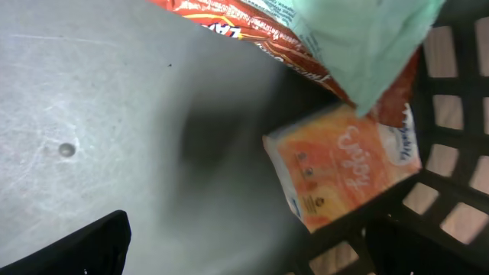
[request] If you packed items into a bag while scanning the picture left to right, would the red-orange snack wrapper at pixel column 260, row 34 go in after the orange packet at pixel column 344, row 165?
[reply] no
[request] If the image were cropped to keep only x >= width / 2, would the orange packet at pixel column 344, row 165 be cut out?
[reply] no
